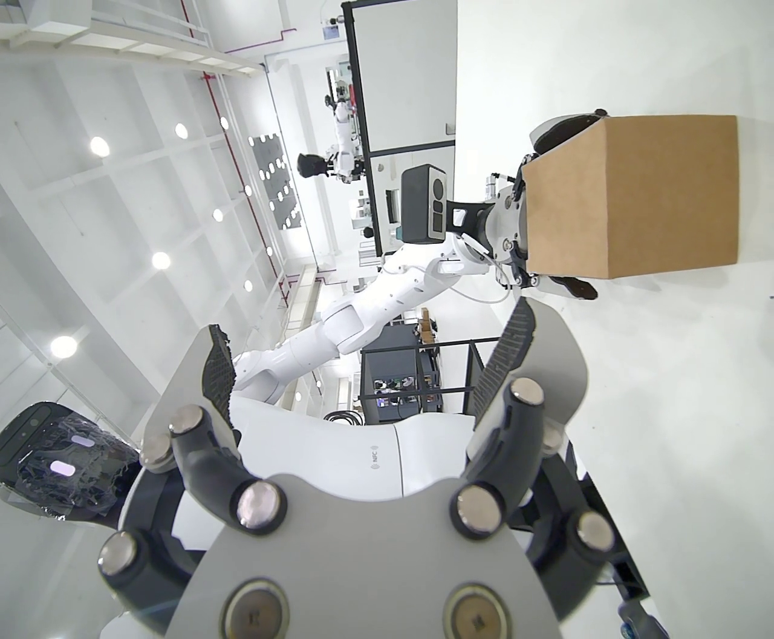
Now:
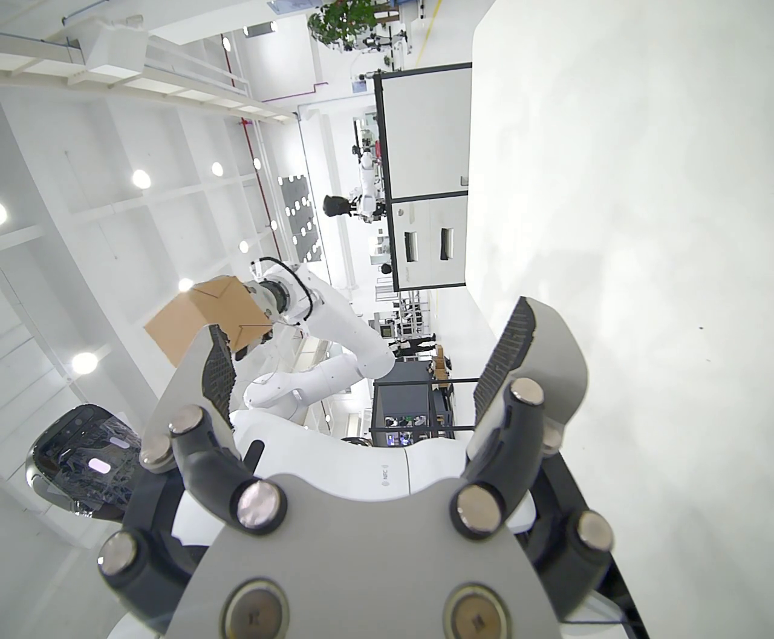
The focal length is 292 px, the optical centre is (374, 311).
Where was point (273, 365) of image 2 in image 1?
[260, 336]
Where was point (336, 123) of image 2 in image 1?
[308, 74]
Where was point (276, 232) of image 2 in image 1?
[251, 198]
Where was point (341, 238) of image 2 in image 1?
[320, 201]
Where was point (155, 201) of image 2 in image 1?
[117, 170]
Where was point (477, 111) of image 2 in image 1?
[464, 39]
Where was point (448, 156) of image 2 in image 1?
[432, 100]
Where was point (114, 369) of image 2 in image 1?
[96, 351]
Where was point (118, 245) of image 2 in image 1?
[82, 221]
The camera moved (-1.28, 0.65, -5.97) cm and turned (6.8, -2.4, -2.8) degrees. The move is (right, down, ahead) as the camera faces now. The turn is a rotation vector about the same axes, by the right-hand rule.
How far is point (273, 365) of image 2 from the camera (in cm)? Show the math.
Match in image 1: (260, 336)
Lens distortion: small
With the camera's turn undone = (260, 336) rotated by (-6.8, 2.4, 2.8) degrees = (270, 365)
Shift in x = 270 - 273 = -3 px, too small to triangulate
Depth by eye ≈ 629.1 cm
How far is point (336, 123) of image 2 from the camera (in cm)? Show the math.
Match in image 1: (308, 74)
Lens distortion: too large to triangulate
Depth by eye ≈ 616.2 cm
